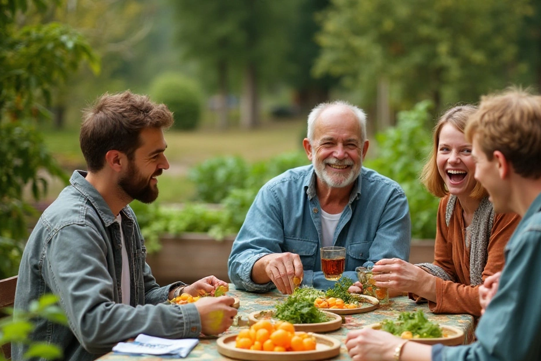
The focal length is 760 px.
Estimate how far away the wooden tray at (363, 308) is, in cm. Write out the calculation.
Edges: (321, 309), (378, 302)
Physical size ≈ 24.6 cm
Apparent size = √((378 − 321)² + (309 − 302)²) = 57 px
Depth = focal length × physical size ÷ apparent size = 760 × 24.6 ÷ 57 = 328.0 cm
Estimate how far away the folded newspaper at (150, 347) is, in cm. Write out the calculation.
Edges: (118, 343), (193, 348)
Physical size ≈ 24.8 cm
Apparent size = √((193 − 118)² + (348 − 343)²) = 75 px
Depth = focal length × physical size ÷ apparent size = 760 × 24.8 ÷ 75 = 251.3 cm
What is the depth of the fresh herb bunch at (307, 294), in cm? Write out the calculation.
Edges: (294, 290), (325, 295)
Physical size ≈ 13.5 cm
Apparent size = √((325 − 294)² + (295 − 290)²) = 31 px
Depth = focal length × physical size ÷ apparent size = 760 × 13.5 ÷ 31 = 331.0 cm
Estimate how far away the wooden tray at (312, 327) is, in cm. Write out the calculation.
Edges: (248, 320), (342, 322)
Physical size ≈ 35.0 cm
Apparent size = √((342 − 248)² + (322 − 320)²) = 94 px
Depth = focal length × physical size ÷ apparent size = 760 × 35.0 ÷ 94 = 283.0 cm
